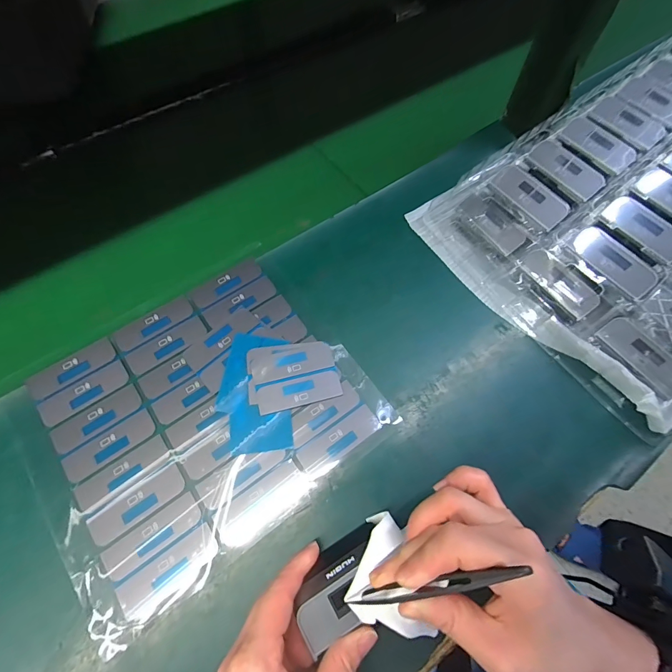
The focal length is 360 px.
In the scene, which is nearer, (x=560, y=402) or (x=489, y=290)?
(x=560, y=402)

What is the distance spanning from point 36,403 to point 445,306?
36.7 cm

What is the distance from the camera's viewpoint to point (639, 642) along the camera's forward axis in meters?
0.211

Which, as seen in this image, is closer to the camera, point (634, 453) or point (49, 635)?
point (49, 635)

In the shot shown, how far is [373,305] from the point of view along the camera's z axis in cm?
34.8

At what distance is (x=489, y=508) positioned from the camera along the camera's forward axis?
21.2 cm

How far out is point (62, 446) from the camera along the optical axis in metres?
0.287

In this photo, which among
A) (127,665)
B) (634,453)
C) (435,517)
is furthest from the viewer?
(634,453)

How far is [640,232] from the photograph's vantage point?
0.331 metres

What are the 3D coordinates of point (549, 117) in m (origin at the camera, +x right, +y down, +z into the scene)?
(0.239, -0.246, 0.405)

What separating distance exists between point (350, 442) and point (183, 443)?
0.441ft

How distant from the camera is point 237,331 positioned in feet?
1.077

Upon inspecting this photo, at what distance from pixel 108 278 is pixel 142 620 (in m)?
0.312

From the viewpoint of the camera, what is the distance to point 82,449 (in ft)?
0.939

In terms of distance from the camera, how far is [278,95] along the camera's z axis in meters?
0.713

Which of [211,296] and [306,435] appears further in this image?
[211,296]

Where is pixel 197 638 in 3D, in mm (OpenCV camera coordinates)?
(-93, 203, 242)

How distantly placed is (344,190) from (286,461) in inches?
12.11

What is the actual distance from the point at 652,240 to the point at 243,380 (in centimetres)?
39.1

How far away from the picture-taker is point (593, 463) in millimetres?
294

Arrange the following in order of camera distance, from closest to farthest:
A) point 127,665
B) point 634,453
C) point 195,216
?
point 127,665 < point 634,453 < point 195,216

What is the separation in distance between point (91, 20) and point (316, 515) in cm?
76.4

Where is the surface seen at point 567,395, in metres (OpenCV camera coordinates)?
(0.204, 0.053, 0.317)
